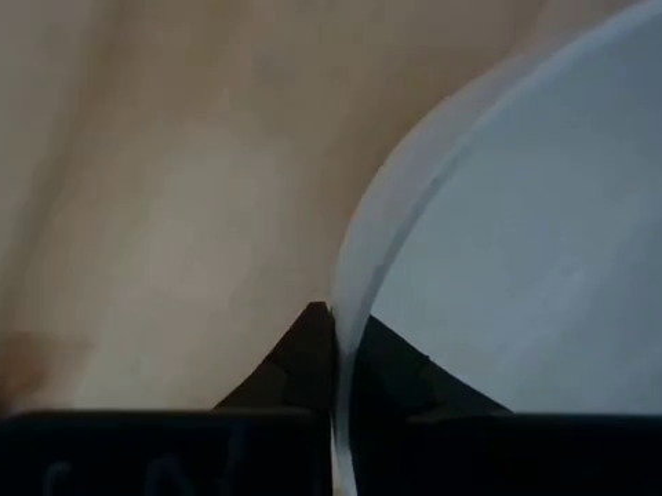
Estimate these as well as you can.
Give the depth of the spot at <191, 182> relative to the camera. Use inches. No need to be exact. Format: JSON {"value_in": 7}
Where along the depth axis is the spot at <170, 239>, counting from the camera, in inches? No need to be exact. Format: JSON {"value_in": 8}
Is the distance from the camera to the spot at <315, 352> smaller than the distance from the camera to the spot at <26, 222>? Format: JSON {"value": true}
